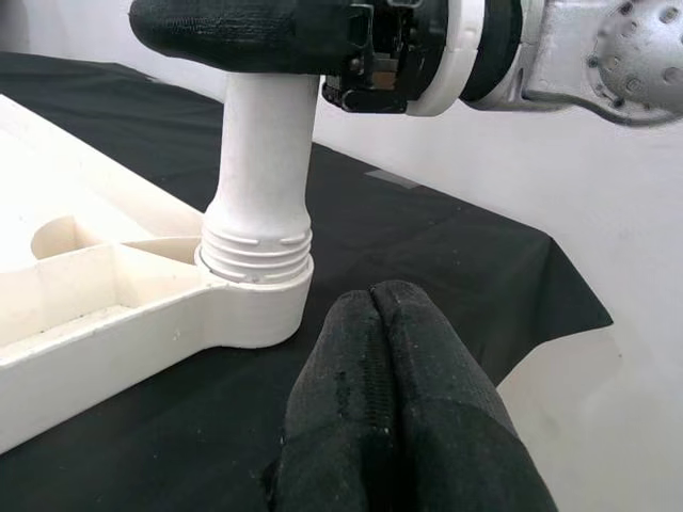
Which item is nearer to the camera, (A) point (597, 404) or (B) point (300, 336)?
(B) point (300, 336)

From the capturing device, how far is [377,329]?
77mm

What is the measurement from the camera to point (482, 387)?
0.06m

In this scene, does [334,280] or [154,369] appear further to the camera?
[334,280]

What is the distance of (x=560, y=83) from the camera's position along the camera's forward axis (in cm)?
19.4

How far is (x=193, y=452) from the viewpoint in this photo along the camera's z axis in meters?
0.17

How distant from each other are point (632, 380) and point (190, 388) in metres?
0.49

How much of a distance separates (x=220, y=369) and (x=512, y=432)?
0.18m

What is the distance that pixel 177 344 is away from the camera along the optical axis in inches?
8.24

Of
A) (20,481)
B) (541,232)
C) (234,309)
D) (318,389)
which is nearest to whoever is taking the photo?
(318,389)

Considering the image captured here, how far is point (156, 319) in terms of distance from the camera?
19.4cm

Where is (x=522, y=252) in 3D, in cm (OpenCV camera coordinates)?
(17.2, -0.4, 41.9)

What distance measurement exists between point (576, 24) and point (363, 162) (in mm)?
420

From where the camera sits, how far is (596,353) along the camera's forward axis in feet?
1.64

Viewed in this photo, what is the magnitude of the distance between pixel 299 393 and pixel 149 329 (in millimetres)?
150

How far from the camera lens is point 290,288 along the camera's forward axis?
228 mm

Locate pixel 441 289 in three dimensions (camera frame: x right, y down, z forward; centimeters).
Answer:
(7.4, 2.5, 32.9)

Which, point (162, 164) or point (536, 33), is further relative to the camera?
point (162, 164)

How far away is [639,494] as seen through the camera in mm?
520

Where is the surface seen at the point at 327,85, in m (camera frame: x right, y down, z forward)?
(-0.007, -0.074, 0.189)

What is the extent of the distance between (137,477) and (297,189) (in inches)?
5.48

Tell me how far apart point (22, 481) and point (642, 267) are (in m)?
0.52

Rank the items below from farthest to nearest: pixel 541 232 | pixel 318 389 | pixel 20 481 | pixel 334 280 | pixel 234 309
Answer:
pixel 541 232, pixel 334 280, pixel 234 309, pixel 20 481, pixel 318 389
